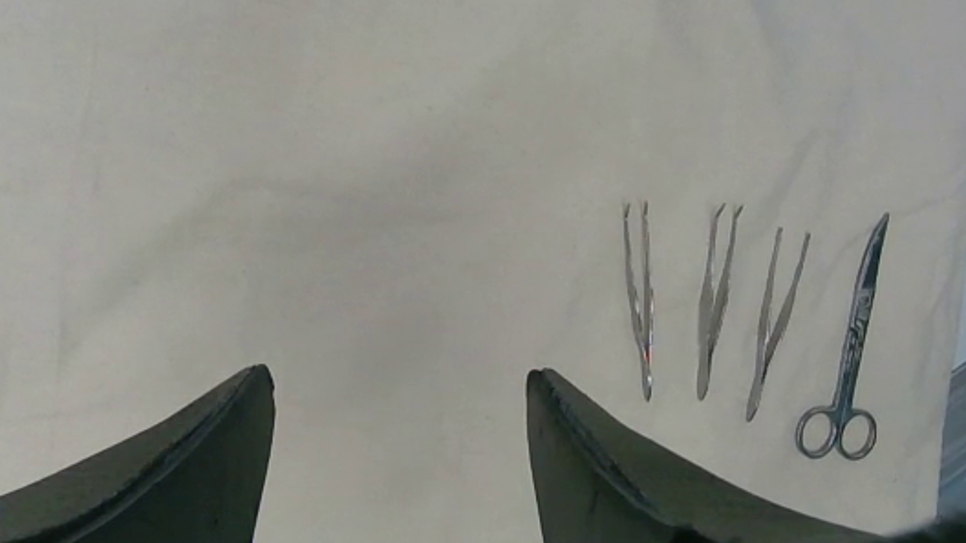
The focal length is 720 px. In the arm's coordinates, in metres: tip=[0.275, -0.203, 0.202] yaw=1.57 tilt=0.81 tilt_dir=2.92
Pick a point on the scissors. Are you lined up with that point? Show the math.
Scissors: at (838, 414)
Going straight down, the gripper lands at: (332, 295)
Error right in the image ≈ 0.276 m
Error up in the image ≈ -0.071 m
Image right, in the arm's axes = (cos(yaw), sin(yaw)) = (cos(1.57), sin(1.57)) = (0.001, 1.000)
Image up, in the arm's axes = (-sin(yaw), cos(yaw)) = (-1.000, 0.001)
Move = error right × image right + error up × image up = 0.276 × (0.001, 1.000) + (-0.071) × (-1.000, 0.001) = (0.071, 0.276) m
New position = tip + move = (0.275, -0.203) + (0.071, 0.276) = (0.346, 0.073) m
Length of the move = √(0.071² + 0.276²) = 0.285 m
Lined up (within 0.02 m)? 0.285 ≥ 0.02, so no
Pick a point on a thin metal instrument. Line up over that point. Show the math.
Thin metal instrument: at (769, 337)
Going straight down, the gripper lands at: (332, 295)
Error right in the image ≈ 0.228 m
Error up in the image ≈ -0.027 m
Image right, in the arm's axes = (cos(yaw), sin(yaw)) = (cos(1.57), sin(1.57)) = (0.001, 1.000)
Image up, in the arm's axes = (-sin(yaw), cos(yaw)) = (-1.000, 0.001)
Move = error right × image right + error up × image up = 0.228 × (0.001, 1.000) + (-0.027) × (-1.000, 0.001) = (0.027, 0.228) m
New position = tip + move = (0.275, -0.203) + (0.027, 0.228) = (0.302, 0.025) m
Length of the move = √(0.027² + 0.228²) = 0.230 m
Lined up to begin with (within 0.02 m)? 0.230 ≥ 0.02, so no
